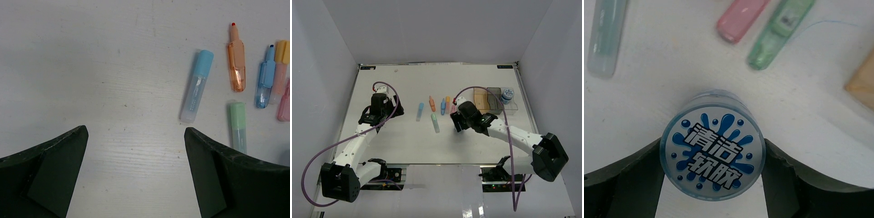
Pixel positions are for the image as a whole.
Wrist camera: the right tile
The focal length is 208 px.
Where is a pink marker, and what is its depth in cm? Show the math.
Pixel: (745, 15)
Edge pixels: (733, 1), (756, 19)
Size in the image = sqrt((756 - 733)**2 + (19 - 1)**2) = 29 px
True size ~ 2.6 cm
Depth = focal length * true size / size in the image = 208 * 2.6 / 29 = 18.6 cm
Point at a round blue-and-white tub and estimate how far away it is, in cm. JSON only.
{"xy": [713, 155], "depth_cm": 12.4}
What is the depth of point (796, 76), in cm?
21.5
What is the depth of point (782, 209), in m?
0.099
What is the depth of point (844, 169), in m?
0.238
